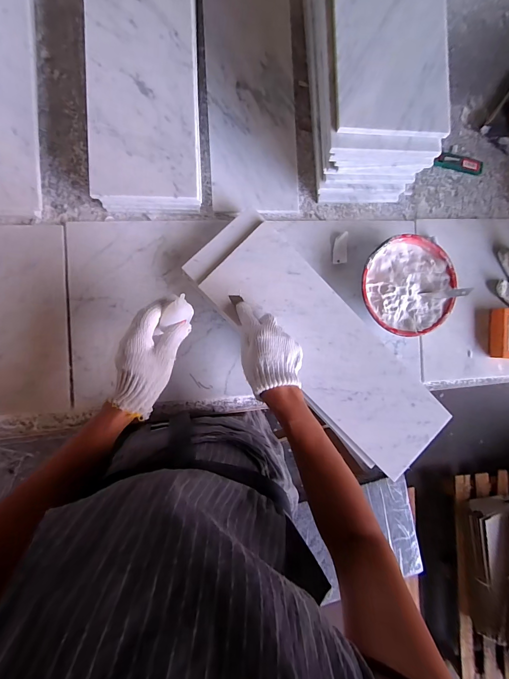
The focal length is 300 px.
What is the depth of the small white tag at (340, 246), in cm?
54.4
